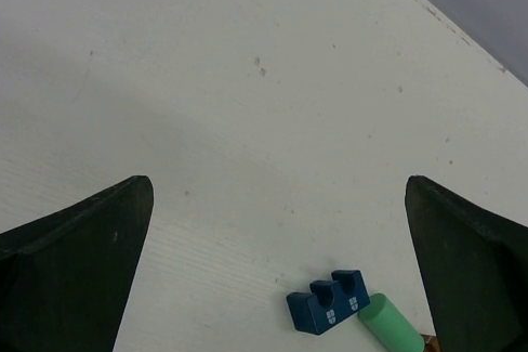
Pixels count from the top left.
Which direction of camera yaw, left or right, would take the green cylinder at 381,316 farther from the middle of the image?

left

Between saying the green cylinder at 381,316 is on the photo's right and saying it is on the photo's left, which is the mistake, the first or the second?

the second

